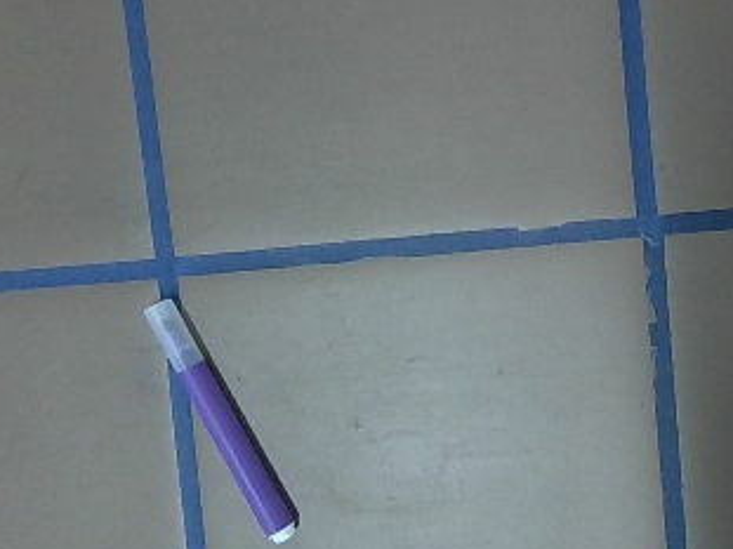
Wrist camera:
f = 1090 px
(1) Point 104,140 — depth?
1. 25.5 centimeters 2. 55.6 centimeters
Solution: 2. 55.6 centimeters
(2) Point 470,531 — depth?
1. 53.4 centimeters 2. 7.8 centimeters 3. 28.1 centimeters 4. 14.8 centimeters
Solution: 1. 53.4 centimeters
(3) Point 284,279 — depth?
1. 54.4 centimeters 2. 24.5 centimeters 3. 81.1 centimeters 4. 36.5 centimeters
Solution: 1. 54.4 centimeters
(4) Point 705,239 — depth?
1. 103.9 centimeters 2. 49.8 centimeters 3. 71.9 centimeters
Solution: 2. 49.8 centimeters
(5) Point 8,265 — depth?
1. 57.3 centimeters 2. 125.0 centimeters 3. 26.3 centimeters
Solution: 1. 57.3 centimeters
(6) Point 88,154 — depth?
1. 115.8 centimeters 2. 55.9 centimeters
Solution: 2. 55.9 centimeters
